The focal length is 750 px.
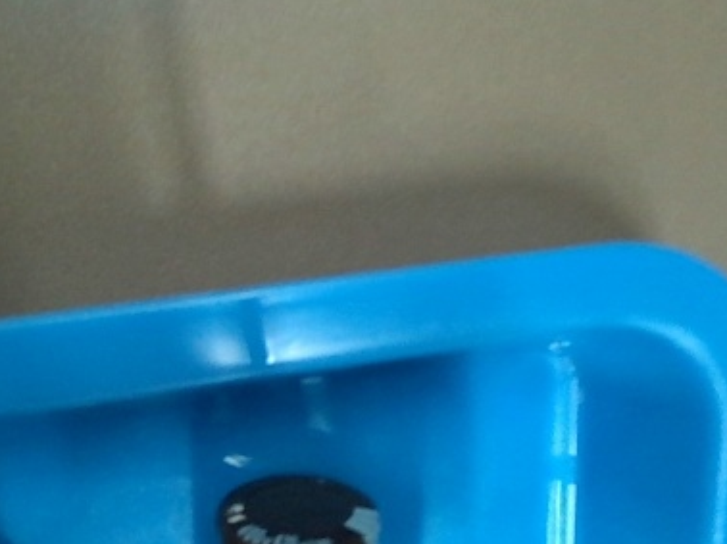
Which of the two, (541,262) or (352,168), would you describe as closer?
(541,262)

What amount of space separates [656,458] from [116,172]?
0.12 m

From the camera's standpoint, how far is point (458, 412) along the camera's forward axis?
6.12 inches

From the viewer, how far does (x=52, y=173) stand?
0.416 ft

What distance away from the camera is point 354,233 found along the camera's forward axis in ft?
0.47

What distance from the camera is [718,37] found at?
6.24 inches

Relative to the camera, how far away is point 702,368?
0.14 meters

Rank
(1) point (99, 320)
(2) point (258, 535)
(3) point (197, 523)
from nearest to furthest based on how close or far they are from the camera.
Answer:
(1) point (99, 320) < (2) point (258, 535) < (3) point (197, 523)

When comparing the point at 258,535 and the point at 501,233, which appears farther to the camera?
the point at 501,233

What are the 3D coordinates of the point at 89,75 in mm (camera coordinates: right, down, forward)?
(-47, -34, 126)

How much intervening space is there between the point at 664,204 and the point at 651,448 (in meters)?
0.05

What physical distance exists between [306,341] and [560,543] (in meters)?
0.09

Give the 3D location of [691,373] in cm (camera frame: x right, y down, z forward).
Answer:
(5.7, 1.8, 13.7)

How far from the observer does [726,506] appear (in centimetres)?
14.0

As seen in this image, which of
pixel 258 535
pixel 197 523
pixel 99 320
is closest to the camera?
pixel 99 320

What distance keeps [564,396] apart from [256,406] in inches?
2.58

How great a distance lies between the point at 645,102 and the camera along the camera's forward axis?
0.16m

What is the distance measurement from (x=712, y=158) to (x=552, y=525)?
3.31 inches

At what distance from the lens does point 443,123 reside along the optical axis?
0.15 metres

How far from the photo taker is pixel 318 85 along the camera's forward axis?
138 mm

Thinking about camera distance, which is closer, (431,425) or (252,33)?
(252,33)

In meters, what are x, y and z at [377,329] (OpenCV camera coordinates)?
(0.002, 0.009, 0.115)

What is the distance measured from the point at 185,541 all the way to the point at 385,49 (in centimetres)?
10.2
